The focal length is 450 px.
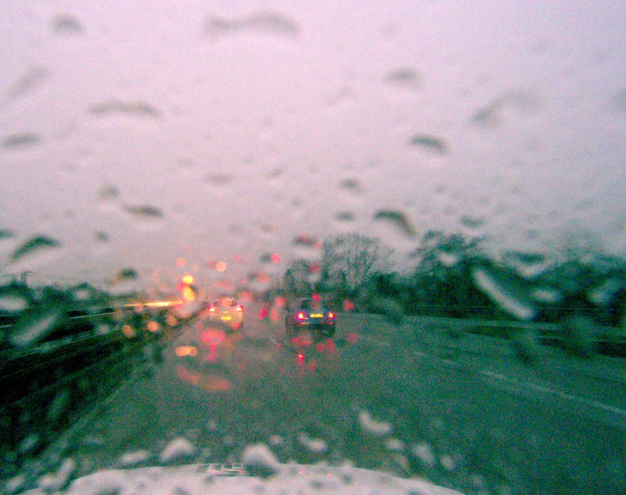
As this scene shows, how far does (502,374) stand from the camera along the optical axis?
890 cm

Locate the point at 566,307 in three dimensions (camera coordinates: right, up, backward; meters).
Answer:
(13.25, -3.36, -27.05)

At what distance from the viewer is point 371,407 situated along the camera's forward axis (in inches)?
238

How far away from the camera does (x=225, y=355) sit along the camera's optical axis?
20.1 metres

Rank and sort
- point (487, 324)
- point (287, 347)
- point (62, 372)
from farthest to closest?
point (487, 324), point (287, 347), point (62, 372)

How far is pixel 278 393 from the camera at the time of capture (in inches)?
271

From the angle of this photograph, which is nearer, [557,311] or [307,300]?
[307,300]

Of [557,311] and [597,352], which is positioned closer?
[597,352]

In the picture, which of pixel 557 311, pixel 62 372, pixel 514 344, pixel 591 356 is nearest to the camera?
pixel 62 372

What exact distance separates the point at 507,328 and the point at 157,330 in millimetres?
14107

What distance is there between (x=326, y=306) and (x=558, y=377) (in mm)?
9063

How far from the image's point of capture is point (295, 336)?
16590 millimetres

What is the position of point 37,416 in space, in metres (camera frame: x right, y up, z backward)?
(-3.68, -2.20, -5.19)

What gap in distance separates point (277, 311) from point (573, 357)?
353 inches

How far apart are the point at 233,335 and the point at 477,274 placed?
2458 cm

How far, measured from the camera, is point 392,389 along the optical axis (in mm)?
7424

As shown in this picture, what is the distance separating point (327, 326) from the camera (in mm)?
16839

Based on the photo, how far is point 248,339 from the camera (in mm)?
20412

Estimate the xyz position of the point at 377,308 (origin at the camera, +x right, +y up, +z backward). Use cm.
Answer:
(221, -225, -1703)

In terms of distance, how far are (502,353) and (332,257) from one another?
6.68 meters

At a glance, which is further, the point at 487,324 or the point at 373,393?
the point at 487,324

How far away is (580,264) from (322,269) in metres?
20.1

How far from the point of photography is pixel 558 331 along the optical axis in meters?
18.5
